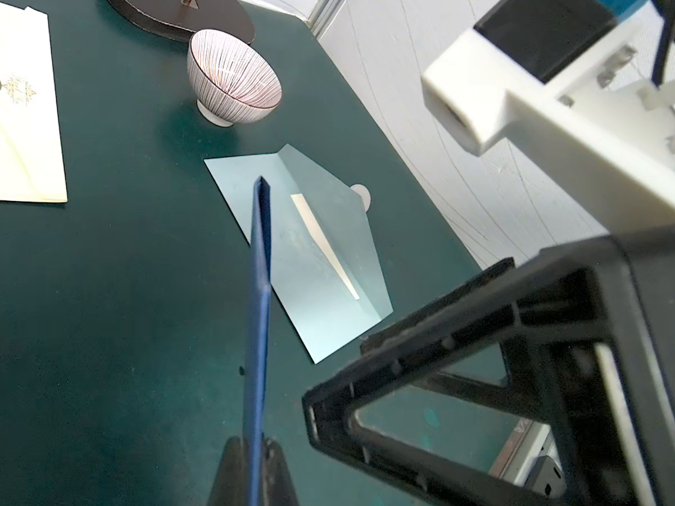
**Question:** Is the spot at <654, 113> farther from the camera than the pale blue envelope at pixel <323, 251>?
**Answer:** no

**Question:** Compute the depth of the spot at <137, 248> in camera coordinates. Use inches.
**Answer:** around 10.7in

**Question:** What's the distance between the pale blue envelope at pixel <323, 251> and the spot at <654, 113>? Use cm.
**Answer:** around 30.6cm

